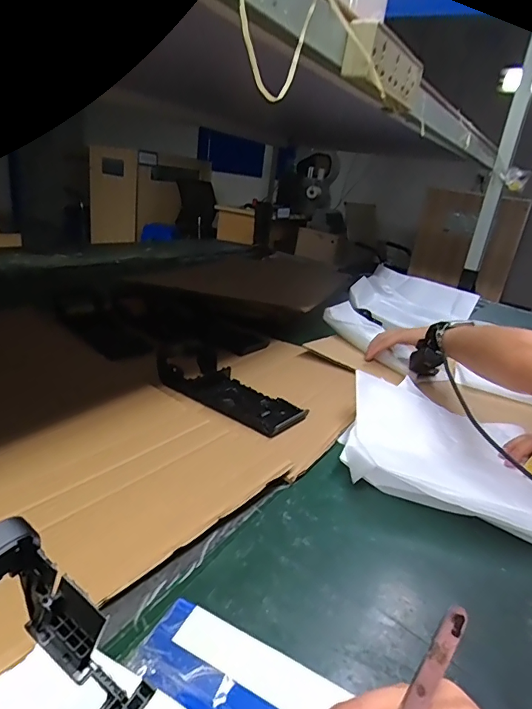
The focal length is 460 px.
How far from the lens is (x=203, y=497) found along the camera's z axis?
41.6cm

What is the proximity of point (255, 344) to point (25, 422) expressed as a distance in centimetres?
40.2

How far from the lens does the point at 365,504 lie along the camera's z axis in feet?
1.509

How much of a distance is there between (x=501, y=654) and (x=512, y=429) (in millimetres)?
372

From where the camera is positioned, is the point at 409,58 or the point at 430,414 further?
the point at 430,414

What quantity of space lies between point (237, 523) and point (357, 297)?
29.62 inches

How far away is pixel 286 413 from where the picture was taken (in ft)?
1.937

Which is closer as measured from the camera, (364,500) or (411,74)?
(364,500)

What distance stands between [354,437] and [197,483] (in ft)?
0.627

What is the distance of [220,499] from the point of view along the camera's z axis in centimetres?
41.3

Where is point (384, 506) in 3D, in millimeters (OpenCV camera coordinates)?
(121, 155, 464)

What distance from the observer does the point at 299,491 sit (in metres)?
0.458

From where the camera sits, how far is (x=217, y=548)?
375mm

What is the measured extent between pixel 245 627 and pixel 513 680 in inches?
7.48

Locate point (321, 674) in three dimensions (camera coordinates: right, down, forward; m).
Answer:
(0.035, 0.204, 0.291)

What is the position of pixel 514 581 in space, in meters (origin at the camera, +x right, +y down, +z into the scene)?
(0.219, 0.200, 0.402)

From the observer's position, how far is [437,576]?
38.8cm

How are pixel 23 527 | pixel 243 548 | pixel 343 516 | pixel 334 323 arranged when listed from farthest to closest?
1. pixel 334 323
2. pixel 343 516
3. pixel 243 548
4. pixel 23 527

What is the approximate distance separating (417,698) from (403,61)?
22.93 inches

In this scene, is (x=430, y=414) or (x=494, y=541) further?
(x=430, y=414)

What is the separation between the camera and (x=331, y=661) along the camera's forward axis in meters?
0.303

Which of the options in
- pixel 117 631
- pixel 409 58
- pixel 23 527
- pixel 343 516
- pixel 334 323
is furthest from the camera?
pixel 334 323

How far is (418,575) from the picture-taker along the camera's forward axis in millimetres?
385
